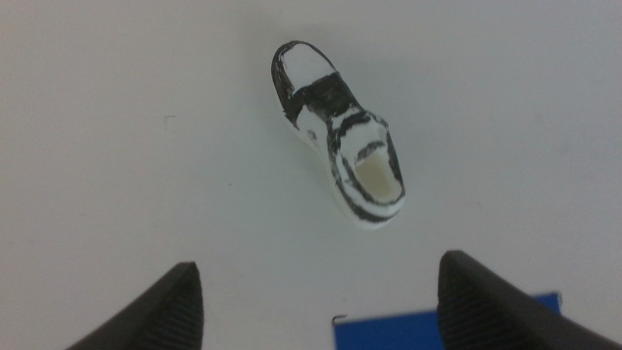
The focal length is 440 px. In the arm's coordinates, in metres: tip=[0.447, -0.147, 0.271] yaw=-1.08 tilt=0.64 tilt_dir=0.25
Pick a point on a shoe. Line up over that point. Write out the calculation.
Shoe: at (339, 136)
Spot straight below the gripper: (270, 284)
Offset right in the picture ≈ 0.046 m
Offset up in the picture ≈ 0.099 m
Picture right, in the arm's axes = (cos(yaw), sin(yaw)) = (cos(-1.08), sin(-1.08)) = (0.471, -0.882)
Picture up, in the arm's axes = (-sin(yaw), cos(yaw)) = (0.882, 0.471)
Move = offset right × picture right + offset up × picture up = 0.046 × (0.471, -0.882) + 0.099 × (0.882, 0.471) = (0.109, 0.006) m
Target = tip + move = (0.447, -0.147) + (0.109, 0.006) = (0.556, -0.141) m
Length of the move = √(0.109² + 0.006²) = 0.109 m
Lined up before the move (within 0.02 m)? 0.109 ≥ 0.02, so no
